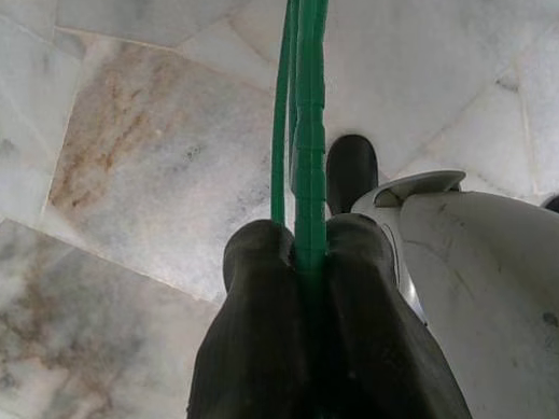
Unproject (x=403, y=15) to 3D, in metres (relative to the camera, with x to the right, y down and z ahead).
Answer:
(0.160, -0.250, 0.561)

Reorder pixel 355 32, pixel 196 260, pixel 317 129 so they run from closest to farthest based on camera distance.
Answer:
pixel 317 129 → pixel 355 32 → pixel 196 260

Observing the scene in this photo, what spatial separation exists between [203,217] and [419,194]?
1.255 ft

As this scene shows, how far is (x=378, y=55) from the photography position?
57.0 cm

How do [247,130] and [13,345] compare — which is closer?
[247,130]

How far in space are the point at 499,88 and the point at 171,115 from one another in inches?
17.38

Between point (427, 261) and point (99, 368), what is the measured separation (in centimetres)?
62.9

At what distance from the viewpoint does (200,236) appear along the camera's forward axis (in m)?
0.64

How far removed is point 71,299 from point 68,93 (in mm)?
315

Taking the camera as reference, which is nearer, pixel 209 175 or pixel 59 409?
pixel 209 175

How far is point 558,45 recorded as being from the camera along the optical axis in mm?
563

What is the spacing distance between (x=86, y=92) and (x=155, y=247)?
0.24 metres

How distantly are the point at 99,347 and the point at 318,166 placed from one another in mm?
704

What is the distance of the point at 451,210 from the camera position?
22.6cm

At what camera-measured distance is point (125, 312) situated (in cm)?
66.6

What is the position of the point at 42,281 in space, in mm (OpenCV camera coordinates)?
(-372, 114, 666)

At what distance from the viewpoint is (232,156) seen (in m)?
0.61

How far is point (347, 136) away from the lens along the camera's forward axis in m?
0.59

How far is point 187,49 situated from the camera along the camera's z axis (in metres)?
0.58

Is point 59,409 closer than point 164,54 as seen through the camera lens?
No

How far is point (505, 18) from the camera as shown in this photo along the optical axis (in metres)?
0.56

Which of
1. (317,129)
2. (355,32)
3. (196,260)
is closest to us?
(317,129)

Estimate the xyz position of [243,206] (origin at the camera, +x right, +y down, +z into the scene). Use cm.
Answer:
(-5.0, -0.4, 62.1)
